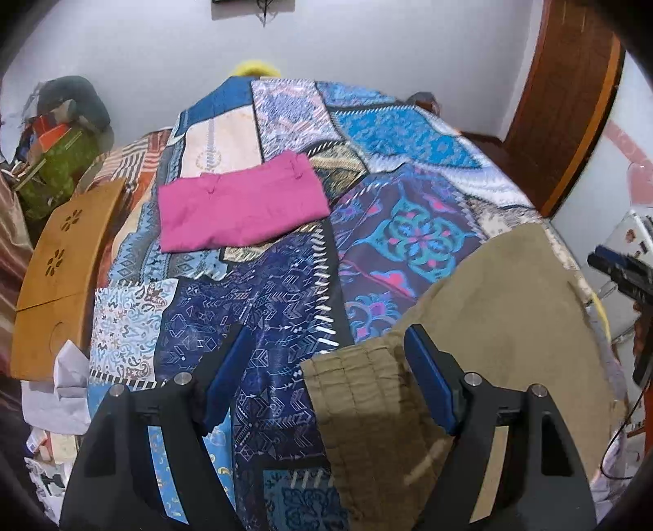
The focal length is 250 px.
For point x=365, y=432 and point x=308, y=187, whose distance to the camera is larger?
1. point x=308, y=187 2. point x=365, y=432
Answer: 1
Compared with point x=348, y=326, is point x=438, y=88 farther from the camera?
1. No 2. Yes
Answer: 2
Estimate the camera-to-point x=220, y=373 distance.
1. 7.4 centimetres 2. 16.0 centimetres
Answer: 1
